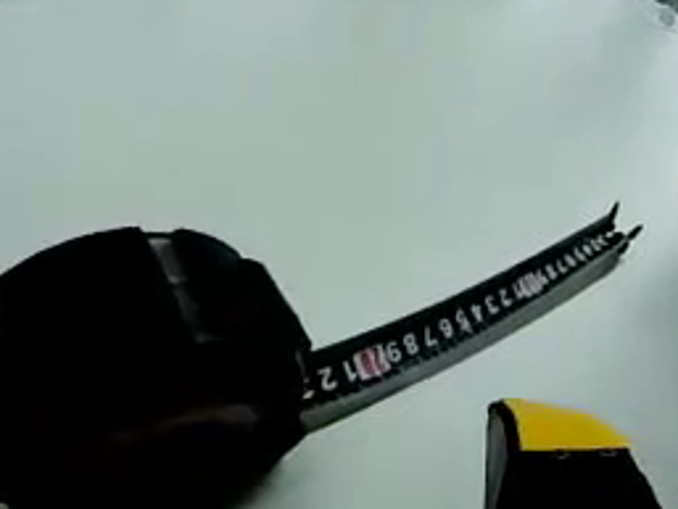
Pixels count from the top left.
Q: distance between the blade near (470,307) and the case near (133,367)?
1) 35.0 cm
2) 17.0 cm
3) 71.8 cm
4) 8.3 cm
2) 17.0 cm
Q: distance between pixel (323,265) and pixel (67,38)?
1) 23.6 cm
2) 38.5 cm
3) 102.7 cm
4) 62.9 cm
1) 23.6 cm
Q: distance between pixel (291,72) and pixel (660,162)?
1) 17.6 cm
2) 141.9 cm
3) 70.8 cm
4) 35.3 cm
4) 35.3 cm
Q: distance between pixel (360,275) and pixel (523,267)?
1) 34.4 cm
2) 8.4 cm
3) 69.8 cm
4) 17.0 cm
2) 8.4 cm
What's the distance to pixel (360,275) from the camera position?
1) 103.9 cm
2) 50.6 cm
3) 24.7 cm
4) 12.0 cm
3) 24.7 cm
